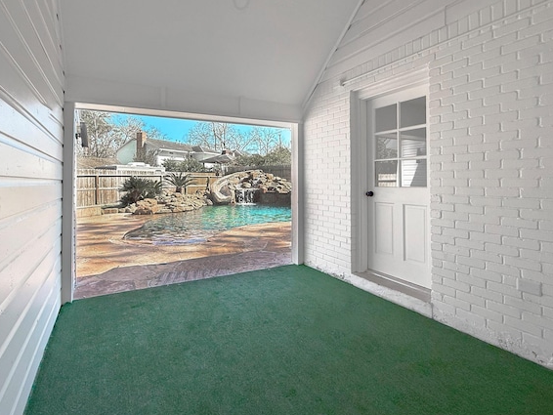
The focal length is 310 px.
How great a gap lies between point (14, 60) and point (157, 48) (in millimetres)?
1964

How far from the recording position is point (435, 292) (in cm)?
269

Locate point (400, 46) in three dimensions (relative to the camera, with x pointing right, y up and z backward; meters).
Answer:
(1.21, 1.58, -3.01)

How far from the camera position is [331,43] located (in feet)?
12.4

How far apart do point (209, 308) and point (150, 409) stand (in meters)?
1.37

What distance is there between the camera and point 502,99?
2207mm

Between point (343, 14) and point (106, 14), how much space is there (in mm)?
2414

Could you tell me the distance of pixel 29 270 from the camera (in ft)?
5.95

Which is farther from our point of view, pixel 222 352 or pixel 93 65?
pixel 93 65

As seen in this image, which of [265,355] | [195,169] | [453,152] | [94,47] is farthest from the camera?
[195,169]

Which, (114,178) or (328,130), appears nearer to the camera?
(328,130)

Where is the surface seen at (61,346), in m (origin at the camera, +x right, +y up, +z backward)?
(-1.60, -1.03, -2.32)

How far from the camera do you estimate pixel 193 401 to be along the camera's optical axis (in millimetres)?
1709

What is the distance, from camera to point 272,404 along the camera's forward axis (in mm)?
1673

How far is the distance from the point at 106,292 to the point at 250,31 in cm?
329

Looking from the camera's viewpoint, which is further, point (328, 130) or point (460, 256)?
point (328, 130)

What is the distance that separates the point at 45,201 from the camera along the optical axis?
2.29 meters

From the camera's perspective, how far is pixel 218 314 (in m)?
2.86

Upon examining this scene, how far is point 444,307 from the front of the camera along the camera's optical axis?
262 cm

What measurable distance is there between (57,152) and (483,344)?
3860 mm

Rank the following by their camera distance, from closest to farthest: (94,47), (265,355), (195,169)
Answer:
(265,355) < (94,47) < (195,169)

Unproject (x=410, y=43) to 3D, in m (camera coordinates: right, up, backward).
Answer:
(1.27, 1.55, -2.91)

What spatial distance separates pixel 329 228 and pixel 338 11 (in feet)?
8.35
